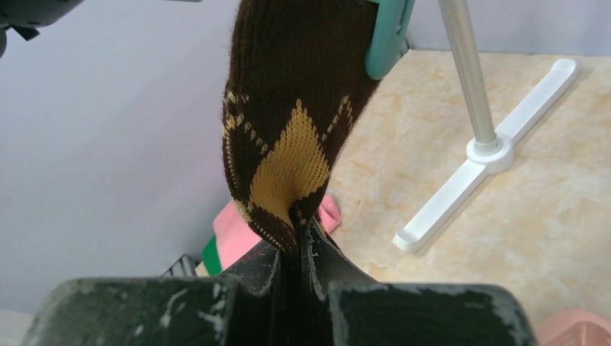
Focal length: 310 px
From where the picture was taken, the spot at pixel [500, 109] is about 490 millimeters away.
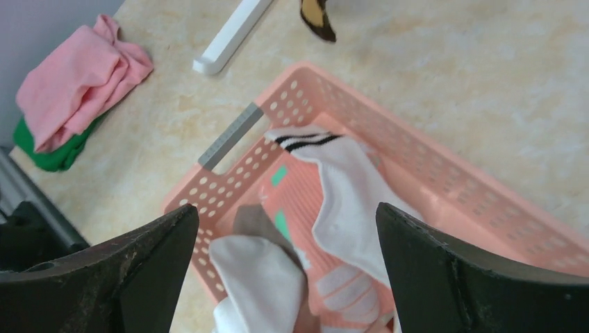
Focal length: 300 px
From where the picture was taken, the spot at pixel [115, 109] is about 499 millimeters away.
